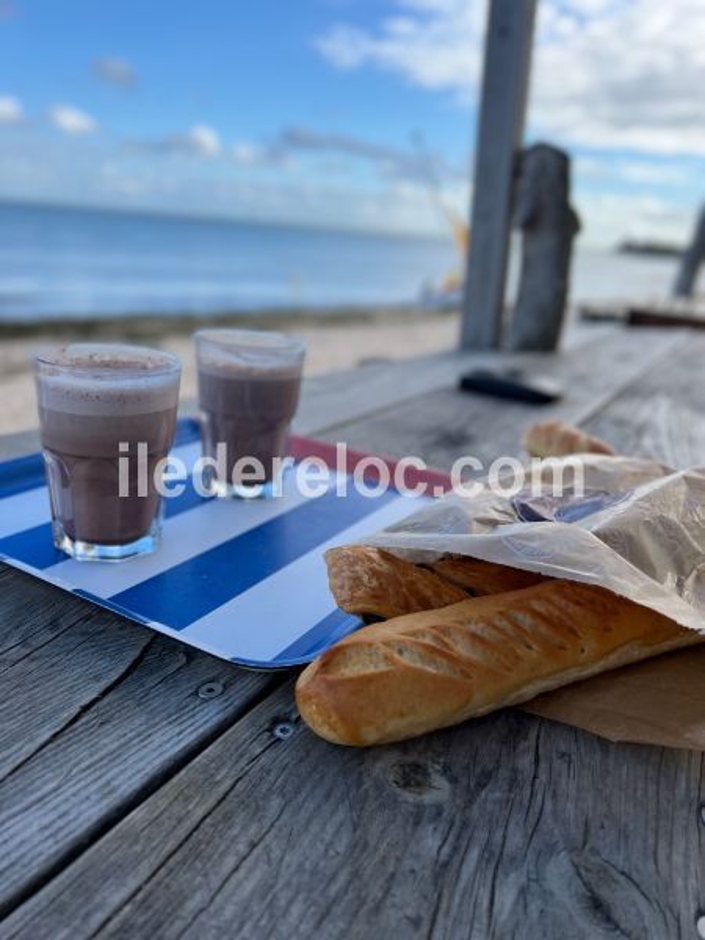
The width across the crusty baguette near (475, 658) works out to five centimetres.
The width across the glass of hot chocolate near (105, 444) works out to eight centimetres.
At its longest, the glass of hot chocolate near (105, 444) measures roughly thirteen centimetres.
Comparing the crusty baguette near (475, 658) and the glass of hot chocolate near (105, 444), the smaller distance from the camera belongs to the crusty baguette.
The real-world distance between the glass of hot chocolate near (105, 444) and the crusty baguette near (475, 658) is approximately twenty-seven centimetres.
